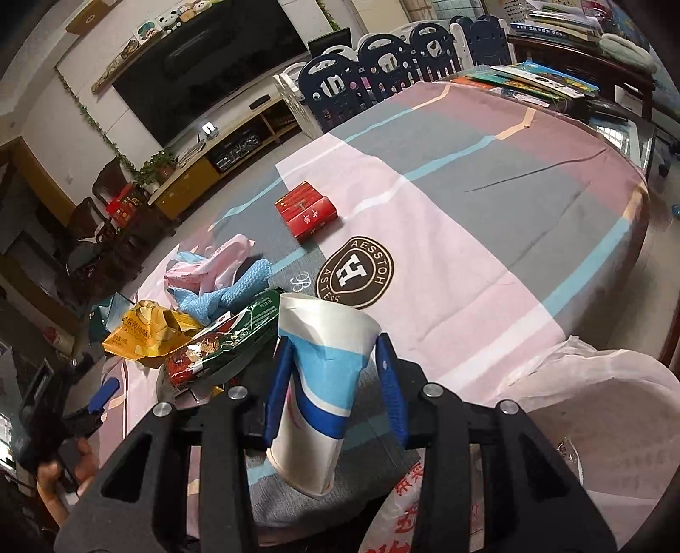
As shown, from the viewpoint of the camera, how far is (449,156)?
28.4 cm

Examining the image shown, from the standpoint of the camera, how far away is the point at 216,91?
177.6 centimetres

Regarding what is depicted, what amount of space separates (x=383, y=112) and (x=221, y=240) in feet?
1.32

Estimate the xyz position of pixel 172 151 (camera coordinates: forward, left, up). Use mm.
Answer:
(1960, 1600, 1210)

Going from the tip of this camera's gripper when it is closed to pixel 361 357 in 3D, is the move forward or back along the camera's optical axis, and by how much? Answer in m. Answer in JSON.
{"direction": "back", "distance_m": 0.020}

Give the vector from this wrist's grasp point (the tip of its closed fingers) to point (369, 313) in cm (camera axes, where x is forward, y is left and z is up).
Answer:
(8.3, -2.6, 0.5)

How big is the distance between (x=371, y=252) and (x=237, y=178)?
212.2 cm

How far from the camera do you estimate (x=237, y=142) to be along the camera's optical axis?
1895 mm

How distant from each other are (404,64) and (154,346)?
1.73 metres

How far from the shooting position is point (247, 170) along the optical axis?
79.86 inches

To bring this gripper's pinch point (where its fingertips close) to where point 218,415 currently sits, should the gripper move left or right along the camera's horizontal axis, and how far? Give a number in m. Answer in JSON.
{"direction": "left", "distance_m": 0.036}

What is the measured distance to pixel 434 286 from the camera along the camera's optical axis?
0.657ft

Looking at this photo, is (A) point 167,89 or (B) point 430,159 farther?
(A) point 167,89

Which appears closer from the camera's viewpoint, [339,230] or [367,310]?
[367,310]

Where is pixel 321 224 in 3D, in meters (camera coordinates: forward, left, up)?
(0.294, 0.018, 0.058)

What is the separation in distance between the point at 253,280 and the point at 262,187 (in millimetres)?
275

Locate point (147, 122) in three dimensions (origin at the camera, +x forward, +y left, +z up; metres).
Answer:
(1.646, 1.774, 1.434)

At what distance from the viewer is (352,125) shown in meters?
0.47

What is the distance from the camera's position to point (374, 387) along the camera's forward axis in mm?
176

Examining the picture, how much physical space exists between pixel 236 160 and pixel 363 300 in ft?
7.24

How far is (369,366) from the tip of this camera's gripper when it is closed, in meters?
0.07

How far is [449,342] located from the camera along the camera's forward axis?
17.0cm

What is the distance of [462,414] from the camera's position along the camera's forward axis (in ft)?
0.21

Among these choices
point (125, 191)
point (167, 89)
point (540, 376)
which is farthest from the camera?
point (125, 191)

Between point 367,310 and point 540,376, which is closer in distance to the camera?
point 540,376

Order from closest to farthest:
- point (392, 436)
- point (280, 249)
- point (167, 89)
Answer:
point (392, 436)
point (280, 249)
point (167, 89)

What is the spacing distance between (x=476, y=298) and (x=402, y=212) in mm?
124
